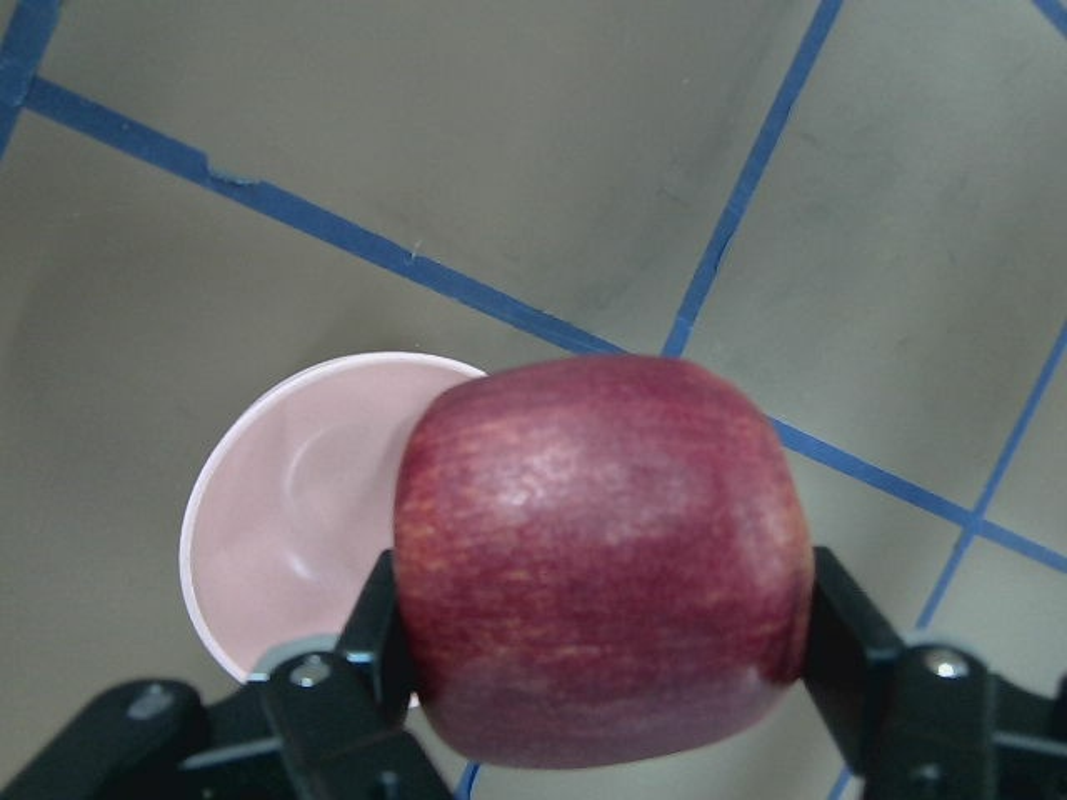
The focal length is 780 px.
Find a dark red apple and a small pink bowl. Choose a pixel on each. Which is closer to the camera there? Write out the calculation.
Dark red apple: pixel (606, 549), depth ~ 12.1 cm
Small pink bowl: pixel (287, 525), depth ~ 28.4 cm
Depths: 12.1 < 28.4
Closer: dark red apple
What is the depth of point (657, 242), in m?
0.31
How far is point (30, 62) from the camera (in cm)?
22.0
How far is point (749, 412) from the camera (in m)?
0.14
